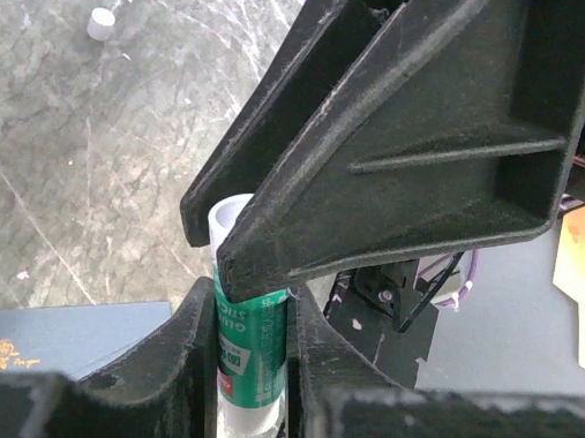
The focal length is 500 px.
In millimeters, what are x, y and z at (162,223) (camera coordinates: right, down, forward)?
(-108, 3, 408)

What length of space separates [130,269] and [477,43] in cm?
32.6

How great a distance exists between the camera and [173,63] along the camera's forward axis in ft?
1.593

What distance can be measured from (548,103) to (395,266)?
0.416 m

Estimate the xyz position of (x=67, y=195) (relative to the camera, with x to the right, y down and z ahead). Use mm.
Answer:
(-171, -18, 373)

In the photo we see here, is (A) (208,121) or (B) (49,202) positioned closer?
(B) (49,202)

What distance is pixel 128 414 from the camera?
0.042 metres

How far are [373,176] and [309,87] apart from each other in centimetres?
2.6

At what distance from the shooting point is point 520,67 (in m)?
0.111

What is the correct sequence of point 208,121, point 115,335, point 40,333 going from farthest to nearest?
1. point 208,121
2. point 115,335
3. point 40,333

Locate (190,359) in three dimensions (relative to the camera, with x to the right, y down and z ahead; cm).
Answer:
(-1.8, 2.5, 8.7)

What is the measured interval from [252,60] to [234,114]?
8.6 cm

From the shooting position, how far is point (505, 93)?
0.115 m

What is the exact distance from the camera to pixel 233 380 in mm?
122

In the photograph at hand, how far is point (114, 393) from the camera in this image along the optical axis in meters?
0.068

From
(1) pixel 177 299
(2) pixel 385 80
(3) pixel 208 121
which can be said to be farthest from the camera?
(3) pixel 208 121

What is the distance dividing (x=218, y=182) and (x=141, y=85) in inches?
14.84

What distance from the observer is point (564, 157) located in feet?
0.370

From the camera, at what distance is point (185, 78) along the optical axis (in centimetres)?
48.6

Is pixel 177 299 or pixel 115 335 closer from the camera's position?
pixel 115 335

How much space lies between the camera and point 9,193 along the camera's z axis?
13.82 inches

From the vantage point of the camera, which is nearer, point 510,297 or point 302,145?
point 302,145
